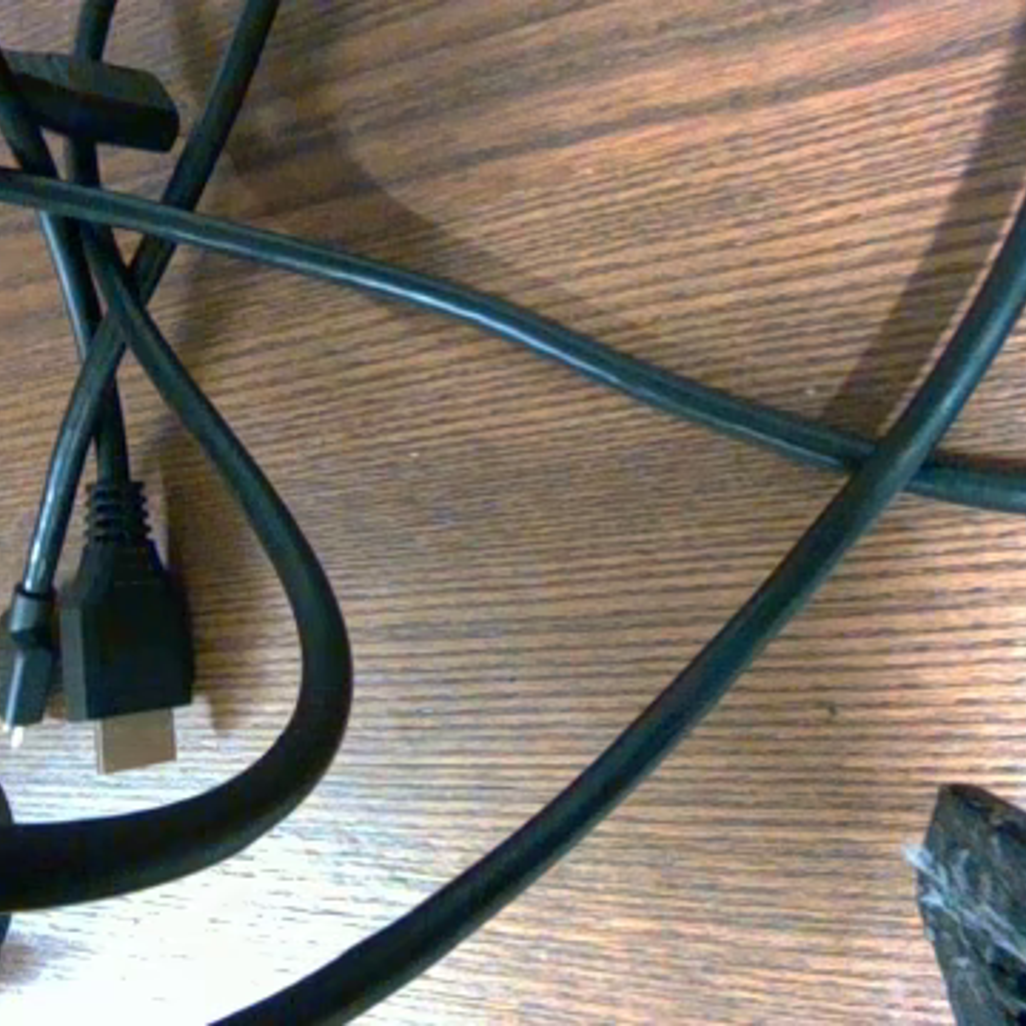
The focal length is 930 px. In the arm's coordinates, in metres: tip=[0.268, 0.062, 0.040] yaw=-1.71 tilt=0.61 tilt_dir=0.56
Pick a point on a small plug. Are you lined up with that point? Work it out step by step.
Small plug: at (126, 636)
Spot straight below the gripper: (609, 746)
Error right in the picture ≈ -0.085 m
Error up in the picture ≈ 0.013 m
Picture right, in the arm's axes = (cos(yaw), sin(yaw)) = (cos(-1.71), sin(-1.71)) = (-0.139, -0.990)
Picture up, in the arm's axes = (-sin(yaw), cos(yaw)) = (0.990, -0.139)
Move = error right · picture right + error up · picture up = -0.085 · (-0.139, -0.990) + 0.013 · (0.990, -0.139) = (0.025, 0.082) m
New position = tip + move = (0.268, 0.062) + (0.025, 0.082) = (0.293, 0.144) m
Distance to move = √(0.025² + 0.082²) = 0.086 m
Lined up (within 0.02 m)? 0.086 ≥ 0.02, so no
